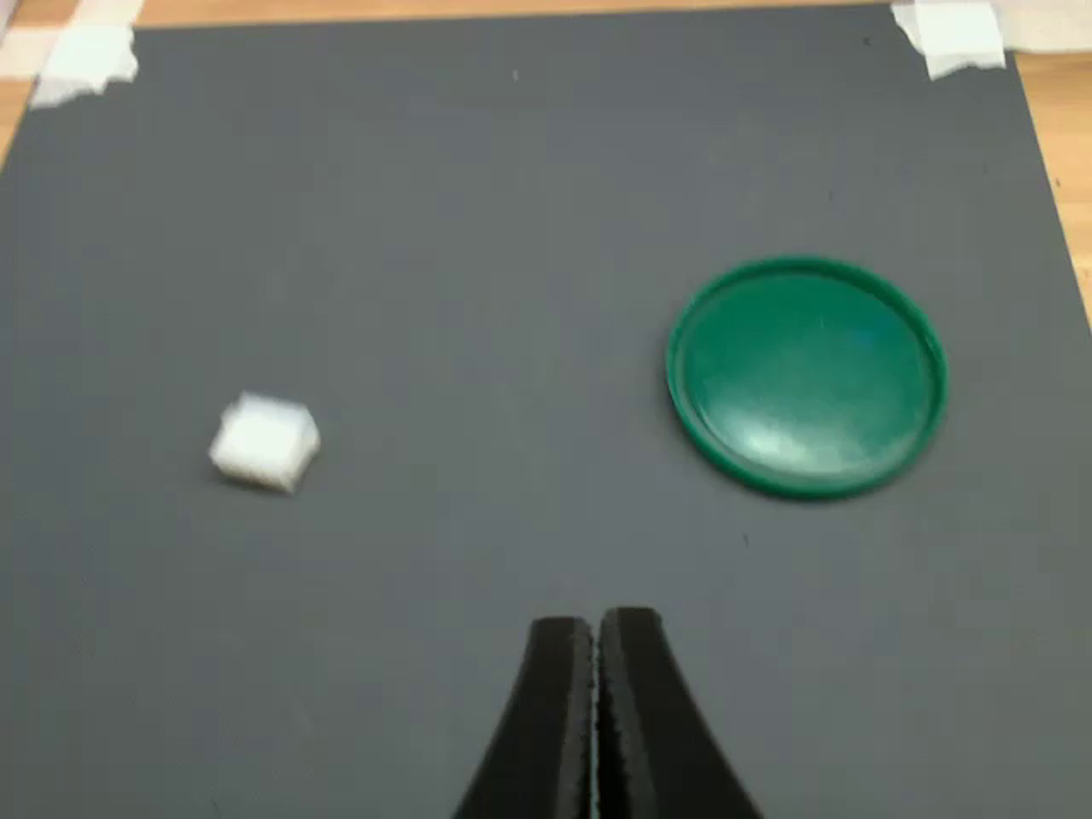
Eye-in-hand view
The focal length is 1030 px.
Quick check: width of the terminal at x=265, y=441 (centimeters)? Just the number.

3.1

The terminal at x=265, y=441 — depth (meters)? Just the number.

0.318

